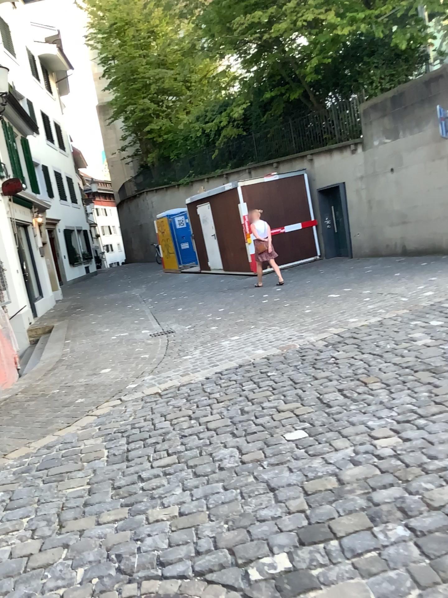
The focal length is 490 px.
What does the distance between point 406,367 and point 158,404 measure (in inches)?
81.7

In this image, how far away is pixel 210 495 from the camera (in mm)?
2557

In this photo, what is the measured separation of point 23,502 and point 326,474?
173 cm

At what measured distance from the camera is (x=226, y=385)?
4.41m

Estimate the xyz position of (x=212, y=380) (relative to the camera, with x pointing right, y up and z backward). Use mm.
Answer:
(-99, -824, -4621)

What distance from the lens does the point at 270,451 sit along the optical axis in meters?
2.94

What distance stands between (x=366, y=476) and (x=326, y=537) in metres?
0.50

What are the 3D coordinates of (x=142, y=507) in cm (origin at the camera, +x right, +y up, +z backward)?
(-42, -111, -256)

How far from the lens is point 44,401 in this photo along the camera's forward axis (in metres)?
4.80

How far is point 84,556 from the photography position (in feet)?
7.18

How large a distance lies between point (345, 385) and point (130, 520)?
201cm

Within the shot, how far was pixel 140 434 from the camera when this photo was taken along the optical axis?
3.62 metres

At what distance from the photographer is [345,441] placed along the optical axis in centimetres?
285

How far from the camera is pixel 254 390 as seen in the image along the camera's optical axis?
13.6 feet

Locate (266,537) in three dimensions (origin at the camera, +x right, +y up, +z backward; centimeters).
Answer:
(18, -103, -208)

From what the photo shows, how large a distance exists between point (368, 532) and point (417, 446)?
781 millimetres

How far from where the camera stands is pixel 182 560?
2012 mm
